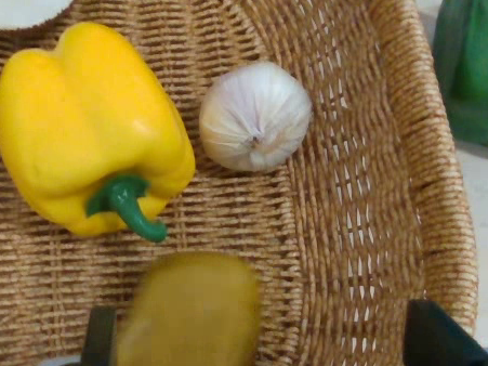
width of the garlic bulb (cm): 5
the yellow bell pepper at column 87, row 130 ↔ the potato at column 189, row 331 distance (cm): 9
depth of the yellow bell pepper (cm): 25
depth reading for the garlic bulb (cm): 28
